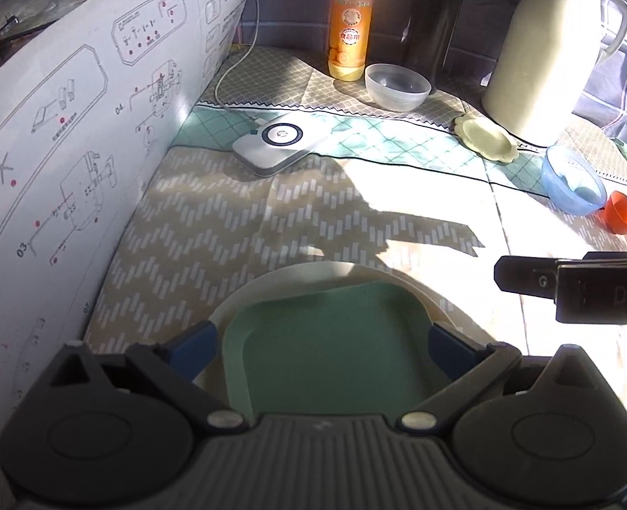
Query: Quick one: depth of the surface at (491, 104), in cm? Use a full sentence.
Result: The range from the camera to the surface at (491, 104) is 42.1 centimetres.
Query: Tell me how far into the scene the surface at (297, 207) sits, measured from the camera. I need it in cm. Use a full sentence.
Result: From the lens, the surface at (297, 207) is about 29.7 centimetres away.
Query: Is it the case that the surface at (96, 8) is closer to the camera than the surface at (177, 97)? Return a boolean.
Result: true
Query: Which is nearest the camera out of the surface at (181, 109) and the surface at (58, 303)? Use a full sentence.
Result: Of the surface at (181, 109) and the surface at (58, 303), nearest the camera position is the surface at (58, 303).
Query: Looking at this photo, what's the depth of the surface at (103, 156), in cm? Use a full sentence.
Result: Along the camera's viewing axis, the surface at (103, 156) is 21.8 centimetres out.
Query: what's the real distance the surface at (58, 303) to the surface at (491, 104)
I need it in cm. Use a full sentence.
Result: In the real scene, the surface at (58, 303) and the surface at (491, 104) are separated by 58.7 centimetres, point to point.
Query: How far would I have to move to get from the surface at (103, 156) to the surface at (297, 207) in a straight line, in cm? Use a full sentence.
Result: The Euclidean distance from the surface at (103, 156) to the surface at (297, 207) measures 17.7 centimetres.
Query: Please give distance of the surface at (181, 109) from the surface at (177, 97). I need it in cm. Use a full sentence.
Result: As the crow flies, the surface at (181, 109) to the surface at (177, 97) is 3.0 centimetres.
